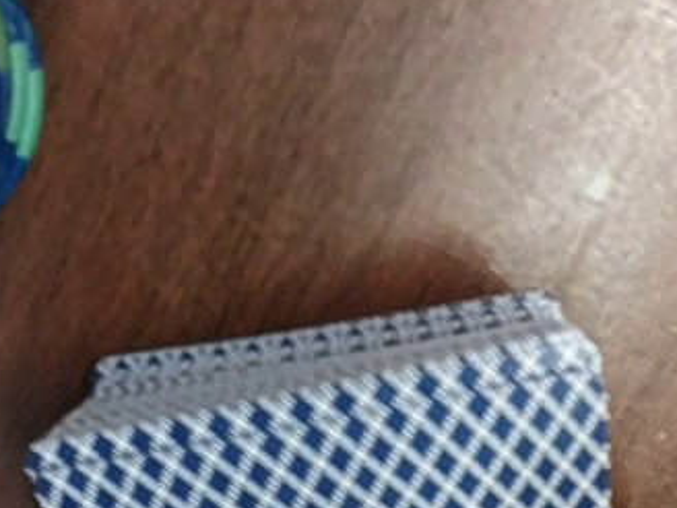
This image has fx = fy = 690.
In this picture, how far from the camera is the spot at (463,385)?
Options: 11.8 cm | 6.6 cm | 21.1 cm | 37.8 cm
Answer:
6.6 cm
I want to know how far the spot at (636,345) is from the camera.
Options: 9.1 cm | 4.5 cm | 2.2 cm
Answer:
9.1 cm
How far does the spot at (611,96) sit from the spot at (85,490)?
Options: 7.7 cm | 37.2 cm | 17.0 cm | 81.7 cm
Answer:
7.7 cm
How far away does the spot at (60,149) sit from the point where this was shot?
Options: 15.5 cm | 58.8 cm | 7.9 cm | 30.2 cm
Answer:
7.9 cm
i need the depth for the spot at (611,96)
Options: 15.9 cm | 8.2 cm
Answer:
8.2 cm
